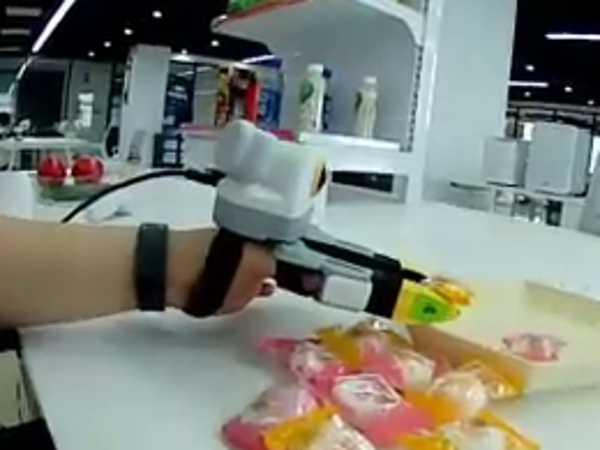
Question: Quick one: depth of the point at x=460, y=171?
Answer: roughly 319.8 centimetres

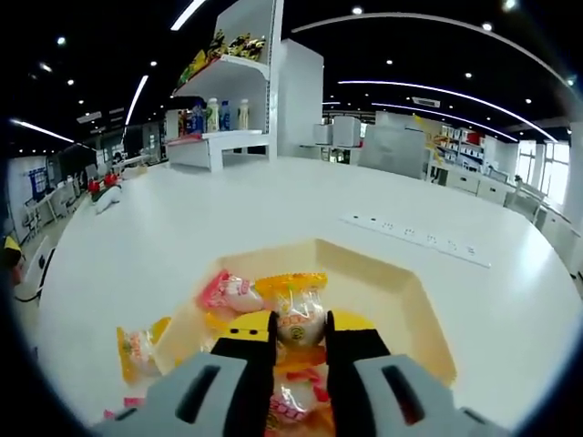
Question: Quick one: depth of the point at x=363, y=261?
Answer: roughly 17.9 centimetres

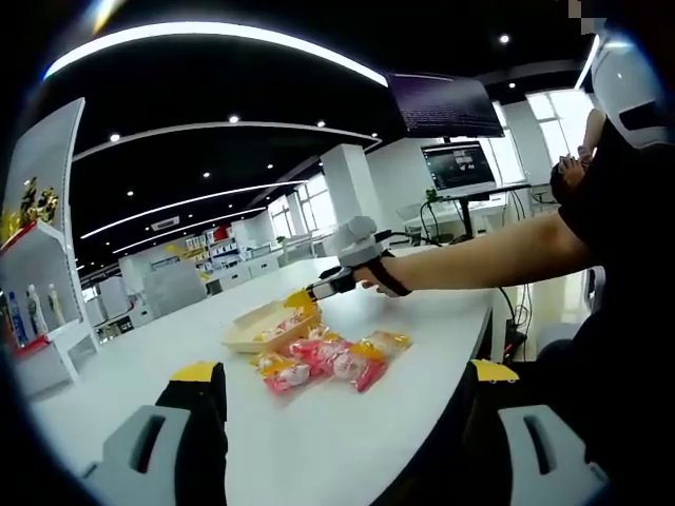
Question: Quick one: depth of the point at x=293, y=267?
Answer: roughly 121.8 centimetres

